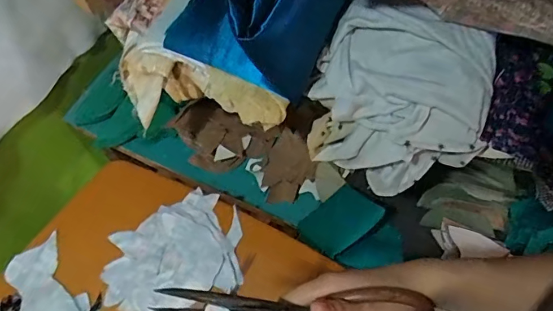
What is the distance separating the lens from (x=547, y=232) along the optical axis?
25.04 inches

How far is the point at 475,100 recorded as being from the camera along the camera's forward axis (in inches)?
16.99

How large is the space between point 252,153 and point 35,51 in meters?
0.42

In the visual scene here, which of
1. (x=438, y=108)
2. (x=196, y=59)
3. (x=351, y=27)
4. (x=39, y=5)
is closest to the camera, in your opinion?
(x=438, y=108)

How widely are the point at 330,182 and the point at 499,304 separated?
0.38 metres

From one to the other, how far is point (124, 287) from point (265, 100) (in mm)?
302

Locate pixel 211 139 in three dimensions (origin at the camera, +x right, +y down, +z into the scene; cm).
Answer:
(-11.1, -2.8, 76.8)

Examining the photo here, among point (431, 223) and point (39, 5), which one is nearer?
point (431, 223)

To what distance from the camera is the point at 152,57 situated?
56.0 cm

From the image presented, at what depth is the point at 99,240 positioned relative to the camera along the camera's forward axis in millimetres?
750

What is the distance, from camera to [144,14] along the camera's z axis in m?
0.54

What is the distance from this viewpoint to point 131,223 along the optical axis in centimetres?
78.0

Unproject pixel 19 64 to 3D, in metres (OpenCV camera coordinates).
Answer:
(-0.436, -0.156, 0.770)

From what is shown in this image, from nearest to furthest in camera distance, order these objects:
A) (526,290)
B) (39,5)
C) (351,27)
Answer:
(526,290), (351,27), (39,5)

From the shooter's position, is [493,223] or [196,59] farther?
[493,223]

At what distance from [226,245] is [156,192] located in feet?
0.88

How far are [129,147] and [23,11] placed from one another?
28.1 centimetres

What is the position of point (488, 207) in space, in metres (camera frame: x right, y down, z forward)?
(0.324, 0.080, 0.659)

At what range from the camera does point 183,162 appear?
77.2cm

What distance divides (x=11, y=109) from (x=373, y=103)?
2.106ft

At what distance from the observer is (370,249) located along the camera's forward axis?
0.62 m

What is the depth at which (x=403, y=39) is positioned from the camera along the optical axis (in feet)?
1.46

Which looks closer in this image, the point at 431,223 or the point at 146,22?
the point at 146,22
